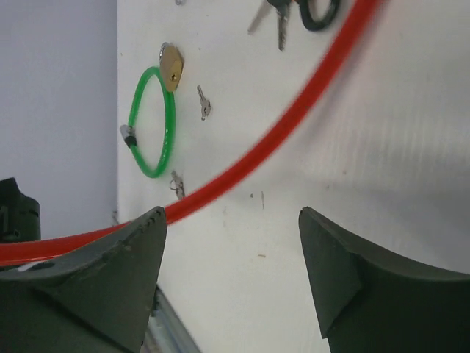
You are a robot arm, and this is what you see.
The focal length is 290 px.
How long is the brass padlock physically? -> approx. 6.0 centimeters
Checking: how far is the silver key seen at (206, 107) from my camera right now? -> approx. 32.4 centimeters
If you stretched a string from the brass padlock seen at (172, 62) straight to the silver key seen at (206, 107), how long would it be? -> approx. 9.9 centimeters
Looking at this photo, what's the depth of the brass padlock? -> approx. 37.2 centimeters
